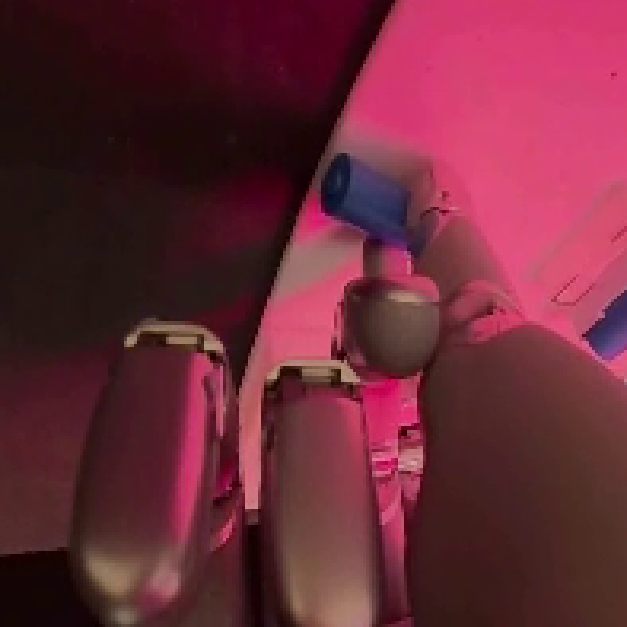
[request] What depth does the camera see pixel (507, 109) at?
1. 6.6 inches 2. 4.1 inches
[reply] 2
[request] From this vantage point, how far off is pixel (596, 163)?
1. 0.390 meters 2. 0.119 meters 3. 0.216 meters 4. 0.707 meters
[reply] 2
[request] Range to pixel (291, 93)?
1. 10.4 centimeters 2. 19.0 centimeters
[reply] 1
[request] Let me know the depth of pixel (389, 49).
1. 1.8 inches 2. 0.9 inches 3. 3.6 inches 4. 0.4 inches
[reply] 3
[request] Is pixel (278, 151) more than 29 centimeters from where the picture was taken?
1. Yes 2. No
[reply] 2
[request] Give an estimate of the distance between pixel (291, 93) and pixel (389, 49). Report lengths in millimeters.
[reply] 26 millimeters
